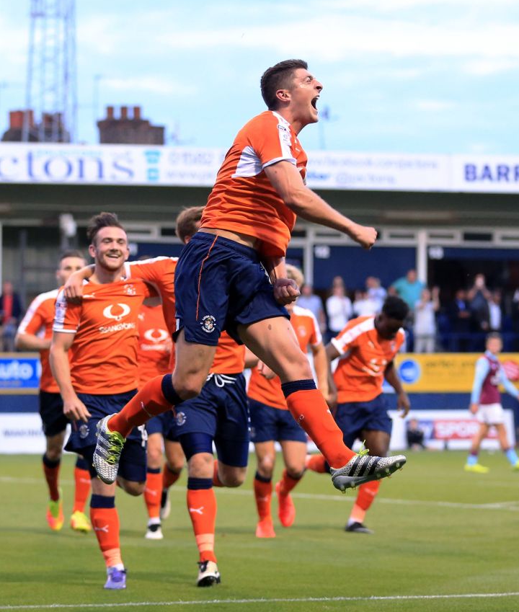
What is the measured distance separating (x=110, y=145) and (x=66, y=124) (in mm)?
19790

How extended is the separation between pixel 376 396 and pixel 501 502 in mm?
3382

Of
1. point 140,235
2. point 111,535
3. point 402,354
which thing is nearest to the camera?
point 111,535

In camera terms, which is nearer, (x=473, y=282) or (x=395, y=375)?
(x=395, y=375)

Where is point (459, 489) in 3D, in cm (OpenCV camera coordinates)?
(267, 245, 1714)

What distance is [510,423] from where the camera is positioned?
27.0 meters

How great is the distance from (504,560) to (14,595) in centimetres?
383

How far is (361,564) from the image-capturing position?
31.3 ft

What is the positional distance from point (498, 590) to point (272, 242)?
2.91 meters

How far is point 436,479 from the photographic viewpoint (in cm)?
1881

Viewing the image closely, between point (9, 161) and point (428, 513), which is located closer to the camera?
point (428, 513)

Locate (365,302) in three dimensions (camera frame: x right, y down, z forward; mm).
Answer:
(2232, -76, 27102)

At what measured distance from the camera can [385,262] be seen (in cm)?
3304

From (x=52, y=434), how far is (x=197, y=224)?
3972mm

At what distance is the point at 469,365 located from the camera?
88.1 feet

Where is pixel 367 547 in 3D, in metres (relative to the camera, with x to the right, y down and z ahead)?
(0.91, 2.03, 10.78)

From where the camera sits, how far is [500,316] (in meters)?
29.6

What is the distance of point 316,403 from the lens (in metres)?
6.46

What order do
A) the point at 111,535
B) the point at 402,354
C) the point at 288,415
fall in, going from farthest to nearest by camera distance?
the point at 402,354
the point at 288,415
the point at 111,535

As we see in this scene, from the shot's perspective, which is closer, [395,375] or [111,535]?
[111,535]

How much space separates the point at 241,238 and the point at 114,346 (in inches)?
106

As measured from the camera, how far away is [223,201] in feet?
21.7

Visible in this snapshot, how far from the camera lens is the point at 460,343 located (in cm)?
2826
